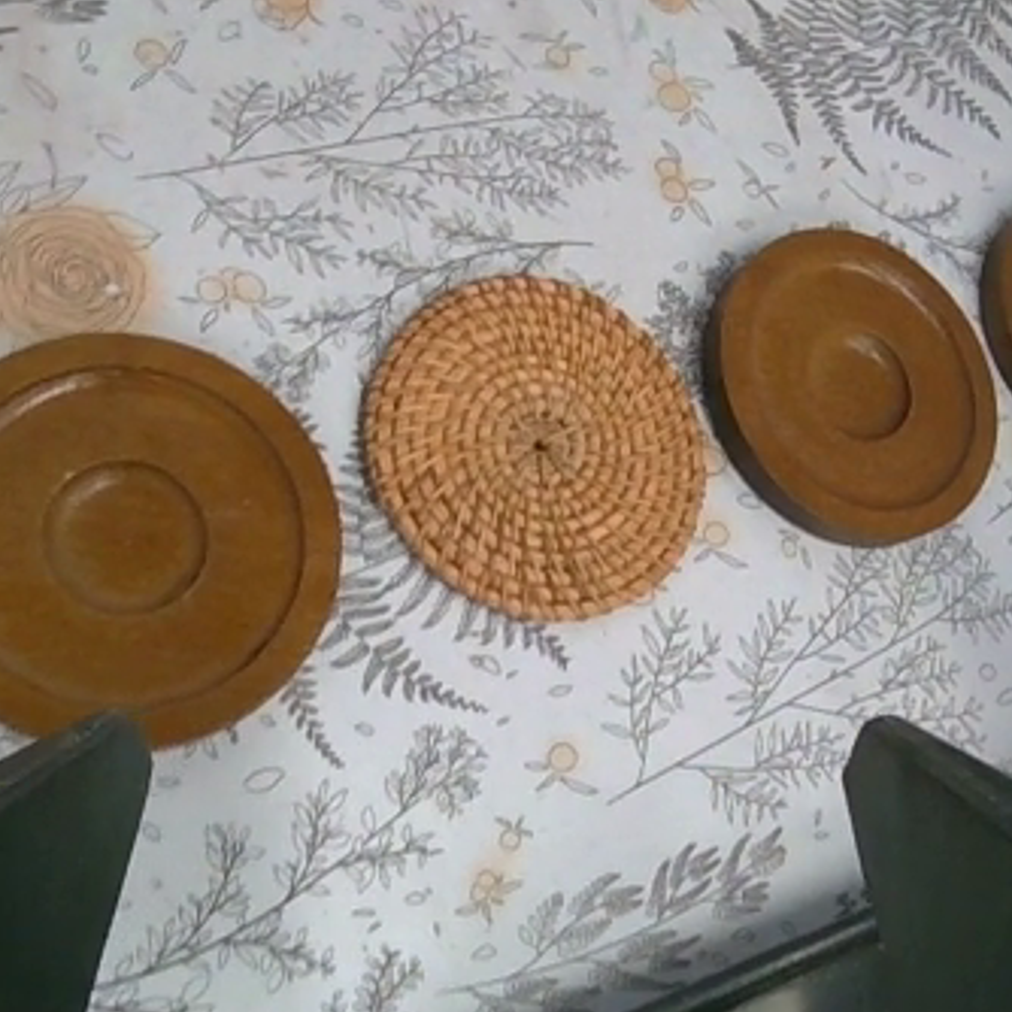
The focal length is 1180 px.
Before I pick it up, is the round woven rattan disc seen at (531,437) wider than 21 cm? No
Need depth of the round woven rattan disc seen at (531,437) from the camera. 34.7 cm
Camera-to-ringed wooden coaster seen at (113,516) range? 30.0 cm
